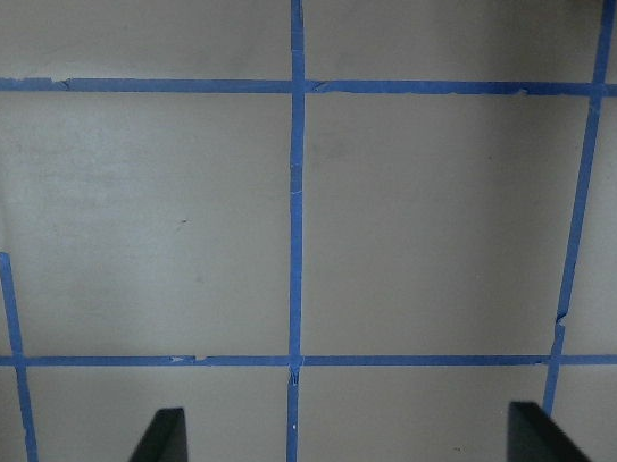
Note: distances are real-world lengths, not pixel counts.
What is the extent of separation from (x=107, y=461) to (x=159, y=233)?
23.5 cm

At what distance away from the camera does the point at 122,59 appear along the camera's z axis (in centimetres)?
40.0

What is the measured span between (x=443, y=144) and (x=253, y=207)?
0.531 feet

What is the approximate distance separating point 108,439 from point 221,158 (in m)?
0.288

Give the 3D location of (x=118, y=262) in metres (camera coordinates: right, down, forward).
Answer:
(-0.160, 0.027, 0.445)

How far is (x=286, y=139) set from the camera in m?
0.420

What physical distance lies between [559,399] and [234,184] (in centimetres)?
36.0

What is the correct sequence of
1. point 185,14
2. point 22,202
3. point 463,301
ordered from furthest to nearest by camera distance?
point 463,301
point 22,202
point 185,14

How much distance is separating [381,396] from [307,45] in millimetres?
314

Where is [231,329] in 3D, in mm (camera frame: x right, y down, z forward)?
(-68, 87, 466)

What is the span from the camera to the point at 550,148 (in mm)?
429

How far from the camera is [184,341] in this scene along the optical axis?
1.533ft

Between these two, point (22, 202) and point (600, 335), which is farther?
point (600, 335)

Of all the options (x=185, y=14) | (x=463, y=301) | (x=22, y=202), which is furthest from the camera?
(x=463, y=301)

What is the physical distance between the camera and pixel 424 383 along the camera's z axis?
486 millimetres

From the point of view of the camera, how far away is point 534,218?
0.446 meters

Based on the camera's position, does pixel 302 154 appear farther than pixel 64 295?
No

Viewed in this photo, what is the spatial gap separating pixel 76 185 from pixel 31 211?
4.5 cm

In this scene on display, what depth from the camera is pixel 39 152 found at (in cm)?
41.7

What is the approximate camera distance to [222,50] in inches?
15.76

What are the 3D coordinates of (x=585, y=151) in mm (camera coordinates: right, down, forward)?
(226, -65, 431)

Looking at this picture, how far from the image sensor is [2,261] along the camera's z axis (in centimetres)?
44.1
